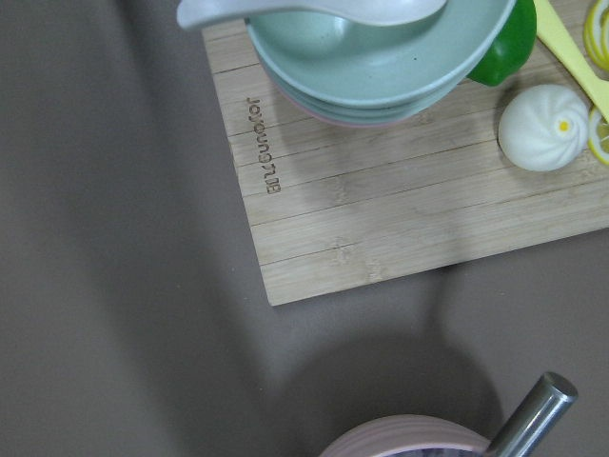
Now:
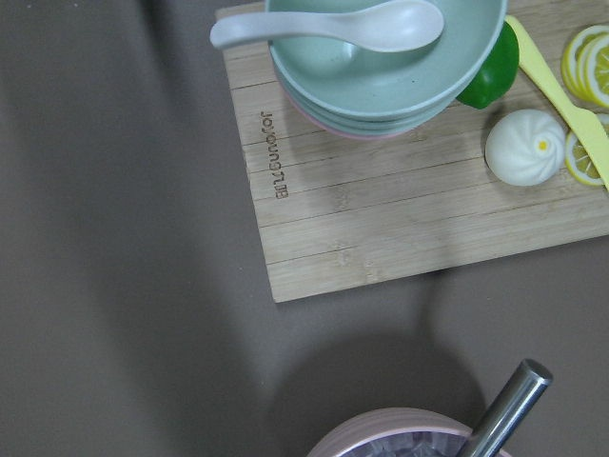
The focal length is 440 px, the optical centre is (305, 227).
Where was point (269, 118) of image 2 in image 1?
[257, 105]
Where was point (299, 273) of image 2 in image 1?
[295, 274]
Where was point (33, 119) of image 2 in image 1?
[0, 115]
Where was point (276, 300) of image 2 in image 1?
[272, 303]
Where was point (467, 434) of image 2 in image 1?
[482, 450]
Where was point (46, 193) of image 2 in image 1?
[19, 196]
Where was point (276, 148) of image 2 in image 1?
[265, 137]
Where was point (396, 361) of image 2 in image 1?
[403, 363]
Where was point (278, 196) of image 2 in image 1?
[269, 191]
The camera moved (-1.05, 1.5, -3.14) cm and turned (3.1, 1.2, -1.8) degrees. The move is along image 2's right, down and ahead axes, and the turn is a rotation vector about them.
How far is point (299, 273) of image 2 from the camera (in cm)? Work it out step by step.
Match in image 1: (295, 274)
Lens distortion: small
Without the rotation = (295, 274) rotated by (-3.1, -1.2, 1.8) degrees = (284, 298)
Disparity in y = 298 - 273 = 25 px
Pixels from centre = 298 - 227 = 71 px
Depth = (focal length * move down - pixels from centre * move ahead) / disparity = (440 * 1.5 - 71 * (-3.14)) / 25 = (660 - (-222.94)) / 25 = 882.94 / 25 = 35.3 cm
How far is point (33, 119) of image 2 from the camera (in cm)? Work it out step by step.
Match in image 1: (0, 115)
Lens distortion: small
Without the rotation = (0, 115) rotated by (-3.1, -1.2, 1.8) degrees = (-6, 129)
Disparity in x = -6 - 33 = -39 px
Pixels from centre = -6 - 305 = -311 px
Depth = (focal length * move right - pixels from centre * move ahead) / disparity = (440 * (-1.05) - (-311) * (-3.14)) / (-39) = (-462 - 976.54) / (-39) = -1438.54 / (-39) = 36.9 cm
